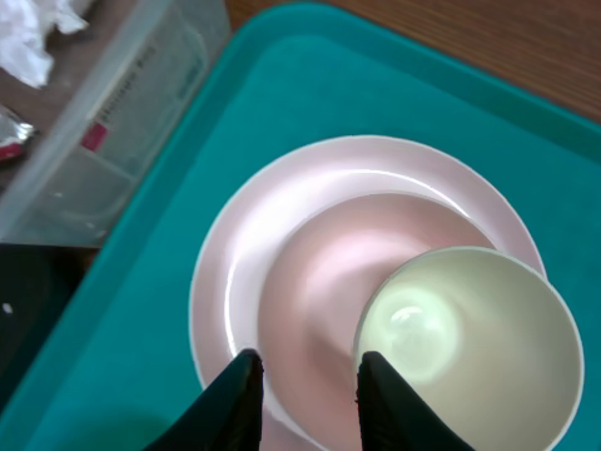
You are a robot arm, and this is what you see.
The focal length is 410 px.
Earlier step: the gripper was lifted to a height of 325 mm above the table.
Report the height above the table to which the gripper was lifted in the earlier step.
The gripper was lifted to 325 mm above the table.
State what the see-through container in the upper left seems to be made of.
Clear plastic
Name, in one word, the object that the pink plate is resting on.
Tray
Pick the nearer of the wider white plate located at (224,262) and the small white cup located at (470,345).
the small white cup
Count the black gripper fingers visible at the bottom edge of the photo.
There are two black gripper fingers.
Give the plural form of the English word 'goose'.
Geese
